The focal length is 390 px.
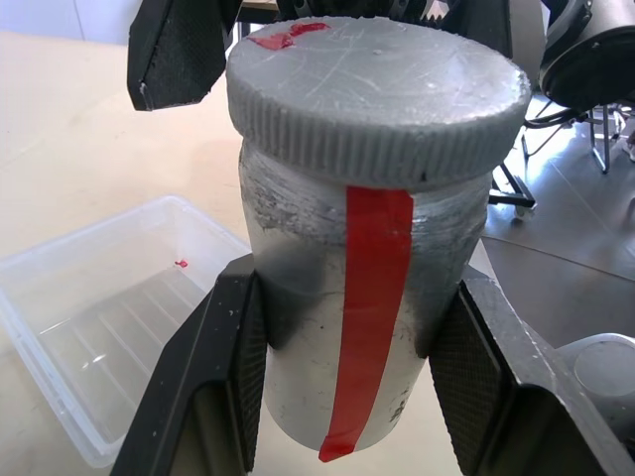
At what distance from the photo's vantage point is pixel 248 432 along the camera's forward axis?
69mm

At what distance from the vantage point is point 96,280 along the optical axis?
21.9 cm

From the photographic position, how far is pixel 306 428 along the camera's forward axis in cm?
9.6

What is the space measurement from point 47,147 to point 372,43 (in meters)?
0.37

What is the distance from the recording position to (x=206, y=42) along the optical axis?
0.315ft

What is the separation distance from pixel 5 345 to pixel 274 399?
0.16 metres

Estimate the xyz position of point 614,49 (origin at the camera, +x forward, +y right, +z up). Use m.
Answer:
(0.242, 0.186, 0.120)

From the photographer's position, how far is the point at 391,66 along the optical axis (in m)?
0.06

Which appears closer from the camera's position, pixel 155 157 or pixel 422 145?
pixel 422 145

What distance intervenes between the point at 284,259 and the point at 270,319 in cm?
2.0

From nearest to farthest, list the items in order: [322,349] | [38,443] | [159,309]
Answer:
[322,349] → [38,443] → [159,309]

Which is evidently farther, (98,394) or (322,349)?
(98,394)

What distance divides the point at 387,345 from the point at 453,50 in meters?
0.06

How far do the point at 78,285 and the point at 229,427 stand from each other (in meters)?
0.19

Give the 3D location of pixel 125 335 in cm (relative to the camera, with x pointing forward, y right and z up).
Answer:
(19.6, -9.7, -4.9)

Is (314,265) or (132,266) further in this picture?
(132,266)

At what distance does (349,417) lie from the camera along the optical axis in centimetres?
8.9

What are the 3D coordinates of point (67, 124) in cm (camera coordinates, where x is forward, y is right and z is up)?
(38.0, -24.6, 11.3)

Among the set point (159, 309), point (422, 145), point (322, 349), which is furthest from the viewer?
point (159, 309)

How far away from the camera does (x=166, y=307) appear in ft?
0.69

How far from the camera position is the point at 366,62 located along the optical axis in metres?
0.06

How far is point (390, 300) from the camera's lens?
6.5cm

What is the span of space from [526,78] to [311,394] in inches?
2.91
